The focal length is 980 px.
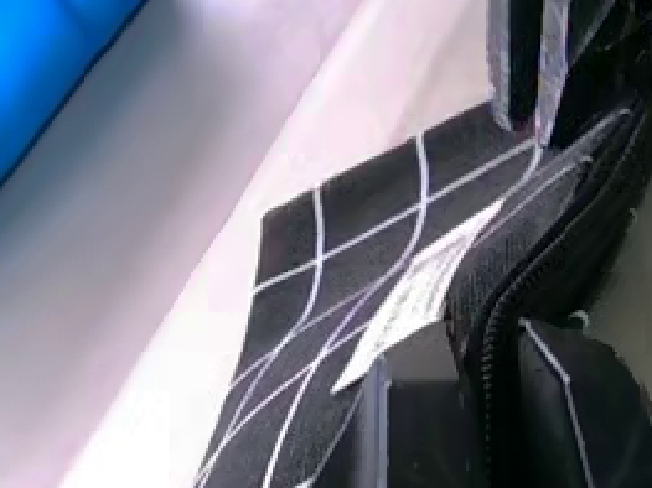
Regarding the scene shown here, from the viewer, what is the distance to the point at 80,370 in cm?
30.4

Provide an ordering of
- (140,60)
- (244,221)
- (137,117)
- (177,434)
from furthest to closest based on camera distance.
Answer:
(140,60) > (137,117) > (244,221) > (177,434)

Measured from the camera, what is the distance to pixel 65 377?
30.5cm

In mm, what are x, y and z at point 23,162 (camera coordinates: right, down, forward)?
(-141, -37, 476)

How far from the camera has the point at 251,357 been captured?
0.24 meters

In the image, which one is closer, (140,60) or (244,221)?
(244,221)

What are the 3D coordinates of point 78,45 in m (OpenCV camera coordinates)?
(-0.122, -0.098, 0.507)

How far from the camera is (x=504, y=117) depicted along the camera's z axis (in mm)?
224

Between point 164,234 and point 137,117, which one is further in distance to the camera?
point 137,117

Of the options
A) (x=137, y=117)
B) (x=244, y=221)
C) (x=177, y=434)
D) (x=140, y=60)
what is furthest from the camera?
(x=140, y=60)

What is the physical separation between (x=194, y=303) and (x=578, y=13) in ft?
0.48

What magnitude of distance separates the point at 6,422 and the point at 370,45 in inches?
6.73

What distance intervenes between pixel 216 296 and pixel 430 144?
7.8cm

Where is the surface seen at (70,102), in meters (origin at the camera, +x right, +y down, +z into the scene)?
(-0.123, -0.068, 0.496)

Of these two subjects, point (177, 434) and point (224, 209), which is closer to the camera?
point (177, 434)

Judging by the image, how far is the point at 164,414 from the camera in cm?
25.9

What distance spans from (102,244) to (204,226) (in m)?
0.06

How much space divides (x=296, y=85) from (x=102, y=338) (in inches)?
4.53

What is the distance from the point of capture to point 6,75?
18.79 inches

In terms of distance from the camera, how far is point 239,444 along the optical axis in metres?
0.16

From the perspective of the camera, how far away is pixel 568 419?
0.239ft

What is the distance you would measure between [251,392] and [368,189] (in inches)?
2.49

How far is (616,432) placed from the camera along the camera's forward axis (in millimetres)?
71
